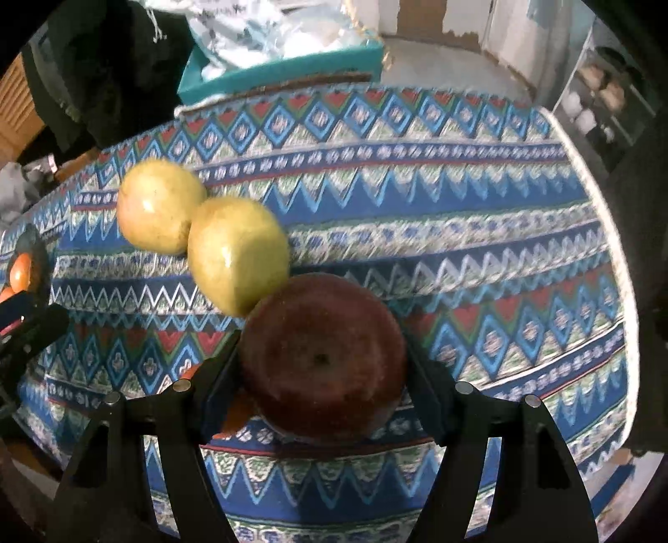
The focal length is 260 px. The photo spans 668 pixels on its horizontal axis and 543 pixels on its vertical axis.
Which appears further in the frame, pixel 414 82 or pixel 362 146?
pixel 414 82

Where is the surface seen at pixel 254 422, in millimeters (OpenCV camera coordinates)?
(-43, 97, 140)

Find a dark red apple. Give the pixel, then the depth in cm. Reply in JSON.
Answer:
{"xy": [321, 359], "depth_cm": 8.3}

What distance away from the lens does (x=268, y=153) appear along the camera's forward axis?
8.14 inches

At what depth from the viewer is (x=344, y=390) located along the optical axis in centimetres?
7.9

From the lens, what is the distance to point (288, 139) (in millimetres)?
207

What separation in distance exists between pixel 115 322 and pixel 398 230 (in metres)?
0.246

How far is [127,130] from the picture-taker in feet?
1.571

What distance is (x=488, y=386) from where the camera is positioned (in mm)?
135

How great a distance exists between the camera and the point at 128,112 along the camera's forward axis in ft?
1.322

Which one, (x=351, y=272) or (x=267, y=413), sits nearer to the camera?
(x=267, y=413)

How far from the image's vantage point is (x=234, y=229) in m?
0.128

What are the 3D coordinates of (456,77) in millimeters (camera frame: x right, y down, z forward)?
(620, -900, 829)

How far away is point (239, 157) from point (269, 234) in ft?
0.389

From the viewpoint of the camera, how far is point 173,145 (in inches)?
8.38

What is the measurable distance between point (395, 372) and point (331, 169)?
0.166 meters

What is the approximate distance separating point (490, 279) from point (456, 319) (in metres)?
0.042

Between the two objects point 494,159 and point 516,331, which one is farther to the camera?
point 494,159
